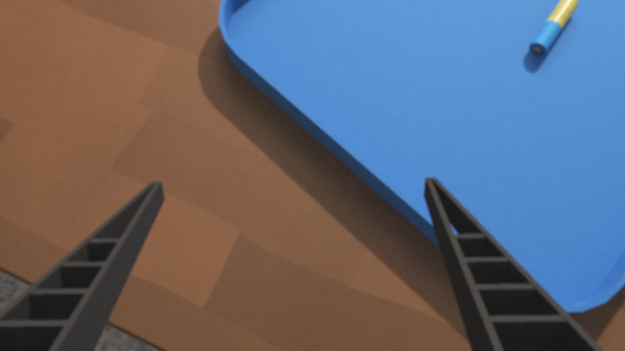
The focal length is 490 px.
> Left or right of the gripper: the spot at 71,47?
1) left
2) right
1)
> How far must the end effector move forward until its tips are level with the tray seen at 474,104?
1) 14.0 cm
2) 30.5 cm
1)
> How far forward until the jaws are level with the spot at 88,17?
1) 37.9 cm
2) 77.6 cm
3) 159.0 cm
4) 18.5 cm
4)
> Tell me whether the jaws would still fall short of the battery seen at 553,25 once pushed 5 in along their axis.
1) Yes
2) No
1)
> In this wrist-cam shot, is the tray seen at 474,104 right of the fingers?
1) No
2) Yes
2)
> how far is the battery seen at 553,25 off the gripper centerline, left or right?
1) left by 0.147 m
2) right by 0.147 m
2)
